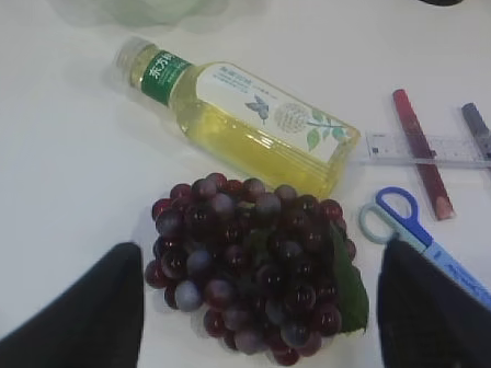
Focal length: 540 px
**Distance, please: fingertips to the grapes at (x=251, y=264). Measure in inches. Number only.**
9.0

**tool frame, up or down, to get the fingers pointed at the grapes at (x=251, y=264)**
down

